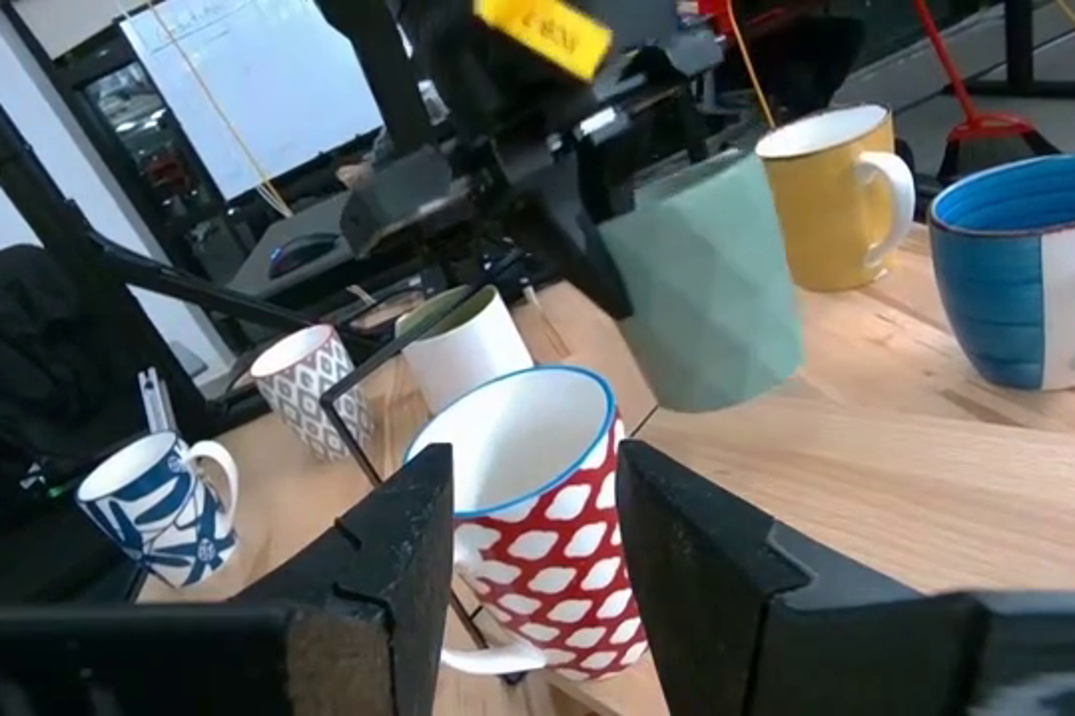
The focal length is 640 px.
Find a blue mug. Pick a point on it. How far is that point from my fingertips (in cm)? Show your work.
Where the fingertips would meet: at (541, 465), depth ≈ 10.9 cm
Blue mug: at (1026, 268), depth ≈ 30.2 cm
Forward = object depth − fingertip depth = 30.2 − 10.9 = 19.3 cm
Right of the fingertips ≈ 24.9 cm
Down from the fingertips ≈ -6.0 cm
Distance = √(forward² + right² + down²) = √(19.3² + 24.9² + (-6.0)²) = 32.1 cm
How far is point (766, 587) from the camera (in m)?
0.061
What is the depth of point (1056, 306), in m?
0.305
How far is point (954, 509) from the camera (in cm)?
25.8
